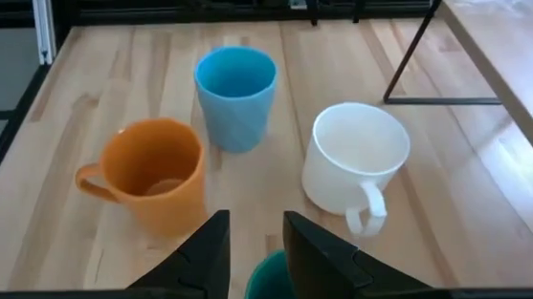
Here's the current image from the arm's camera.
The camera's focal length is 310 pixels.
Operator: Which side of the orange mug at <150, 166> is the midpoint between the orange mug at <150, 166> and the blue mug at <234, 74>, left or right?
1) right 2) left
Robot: 1
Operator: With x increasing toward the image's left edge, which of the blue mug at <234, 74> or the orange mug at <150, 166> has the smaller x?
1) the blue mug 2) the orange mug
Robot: 1
